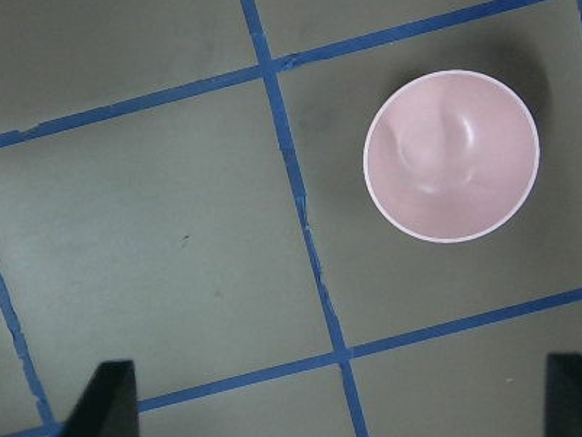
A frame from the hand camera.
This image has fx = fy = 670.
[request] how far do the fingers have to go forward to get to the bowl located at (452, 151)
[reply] around 0.350 m
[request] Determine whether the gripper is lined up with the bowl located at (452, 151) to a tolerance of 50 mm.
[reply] no
